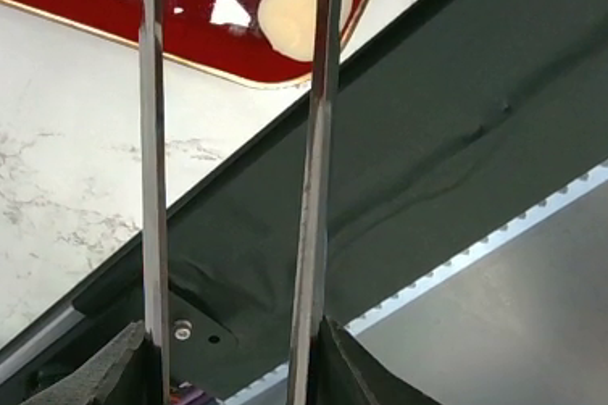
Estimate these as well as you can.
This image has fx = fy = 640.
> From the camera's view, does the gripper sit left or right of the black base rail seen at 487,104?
left
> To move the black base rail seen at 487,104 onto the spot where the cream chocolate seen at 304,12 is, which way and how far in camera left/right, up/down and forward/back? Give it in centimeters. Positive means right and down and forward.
(-8.4, -2.1, -4.7)
